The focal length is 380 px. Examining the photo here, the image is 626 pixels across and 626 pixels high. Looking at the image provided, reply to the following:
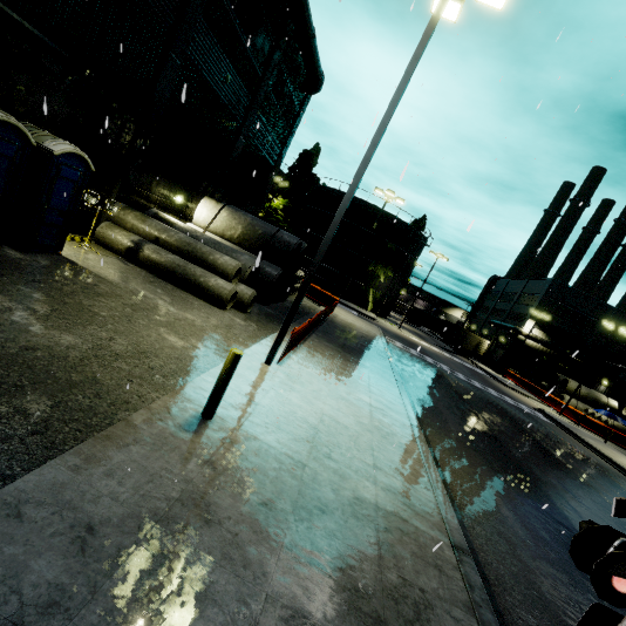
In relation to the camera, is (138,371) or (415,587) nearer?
(415,587)

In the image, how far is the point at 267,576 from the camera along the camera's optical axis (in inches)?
142

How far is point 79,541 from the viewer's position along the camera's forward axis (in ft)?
9.92

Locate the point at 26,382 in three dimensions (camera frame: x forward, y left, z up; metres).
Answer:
(4.80, 3.81, -0.93)

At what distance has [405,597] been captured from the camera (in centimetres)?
423

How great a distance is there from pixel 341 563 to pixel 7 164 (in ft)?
34.4

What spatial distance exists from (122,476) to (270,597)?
1.94 metres

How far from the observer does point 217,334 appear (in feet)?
34.8

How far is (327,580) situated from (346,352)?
41.1 feet

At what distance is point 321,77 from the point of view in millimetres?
25195

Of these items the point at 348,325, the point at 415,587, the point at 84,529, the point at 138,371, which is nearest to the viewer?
the point at 84,529

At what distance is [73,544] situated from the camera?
2971 mm

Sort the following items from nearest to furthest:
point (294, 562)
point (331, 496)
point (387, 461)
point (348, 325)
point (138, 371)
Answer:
1. point (294, 562)
2. point (331, 496)
3. point (138, 371)
4. point (387, 461)
5. point (348, 325)

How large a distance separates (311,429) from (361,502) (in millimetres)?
1868

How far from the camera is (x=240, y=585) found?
132 inches

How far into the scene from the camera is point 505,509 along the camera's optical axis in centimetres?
885

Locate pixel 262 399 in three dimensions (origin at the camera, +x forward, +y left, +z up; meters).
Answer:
(7.51, 1.04, -1.76)

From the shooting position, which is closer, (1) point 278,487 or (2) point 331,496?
(1) point 278,487

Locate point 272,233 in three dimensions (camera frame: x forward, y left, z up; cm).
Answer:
(1921, 210, 400)

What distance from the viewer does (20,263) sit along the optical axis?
8657 millimetres

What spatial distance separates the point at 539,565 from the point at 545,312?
2166 inches

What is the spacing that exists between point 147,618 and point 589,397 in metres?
51.3

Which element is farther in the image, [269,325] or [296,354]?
[269,325]
